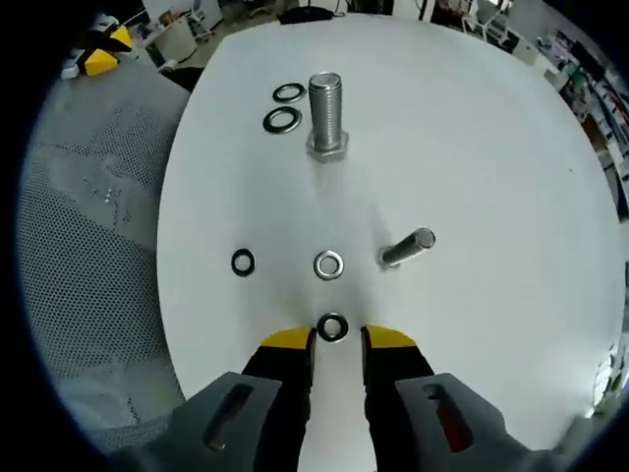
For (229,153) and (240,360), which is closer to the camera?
(240,360)

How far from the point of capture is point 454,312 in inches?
4.87

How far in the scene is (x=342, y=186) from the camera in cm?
14.8

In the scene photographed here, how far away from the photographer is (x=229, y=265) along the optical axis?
137 millimetres

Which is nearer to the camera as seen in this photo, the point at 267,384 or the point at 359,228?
the point at 267,384

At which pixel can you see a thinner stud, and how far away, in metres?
(408,248), 0.087 metres

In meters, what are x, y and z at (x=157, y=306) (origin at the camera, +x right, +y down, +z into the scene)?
(-0.161, 0.066, 0.139)

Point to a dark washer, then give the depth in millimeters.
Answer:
(332, 327), 125 millimeters

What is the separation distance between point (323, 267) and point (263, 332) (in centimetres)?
6.1

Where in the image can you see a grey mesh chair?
(88, 246)

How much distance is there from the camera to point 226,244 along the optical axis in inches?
5.53

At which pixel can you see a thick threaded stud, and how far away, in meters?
(326, 110), 0.108 meters

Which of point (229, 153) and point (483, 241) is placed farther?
point (229, 153)

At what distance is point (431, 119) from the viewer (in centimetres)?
16.6

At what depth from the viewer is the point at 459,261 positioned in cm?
13.2

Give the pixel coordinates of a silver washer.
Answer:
(328,265)

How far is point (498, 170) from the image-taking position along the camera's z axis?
0.497 feet

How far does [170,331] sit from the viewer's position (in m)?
0.124

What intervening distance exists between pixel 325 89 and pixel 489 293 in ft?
0.601

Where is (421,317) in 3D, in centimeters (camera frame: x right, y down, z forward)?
(6.3, 5.5, 12.4)

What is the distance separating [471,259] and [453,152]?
0.097 metres

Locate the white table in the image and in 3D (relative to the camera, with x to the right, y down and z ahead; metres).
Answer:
(472, 147), at (0.143, -0.088, 0.157)
